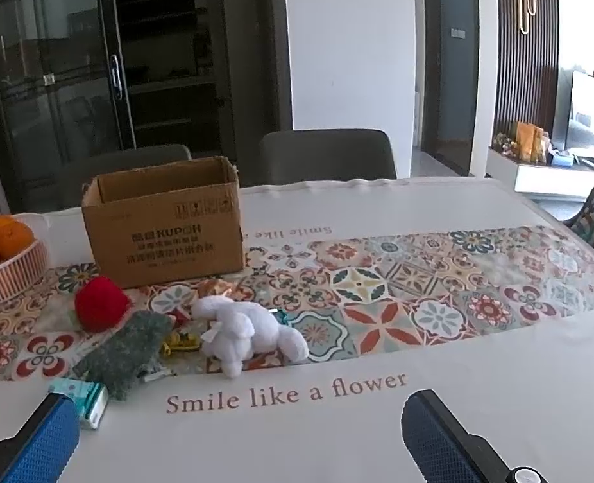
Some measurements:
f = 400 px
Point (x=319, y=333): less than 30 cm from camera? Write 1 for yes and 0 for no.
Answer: 0
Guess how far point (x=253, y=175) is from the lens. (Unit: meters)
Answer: Depth: 2.064 m.
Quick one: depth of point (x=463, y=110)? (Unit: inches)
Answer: Roughly 137.2 in from the viewpoint.
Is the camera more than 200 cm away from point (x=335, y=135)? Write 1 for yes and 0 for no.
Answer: 0
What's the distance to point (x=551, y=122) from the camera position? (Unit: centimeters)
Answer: Close to 275.3 cm.
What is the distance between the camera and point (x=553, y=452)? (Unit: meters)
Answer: That's 0.327 m.
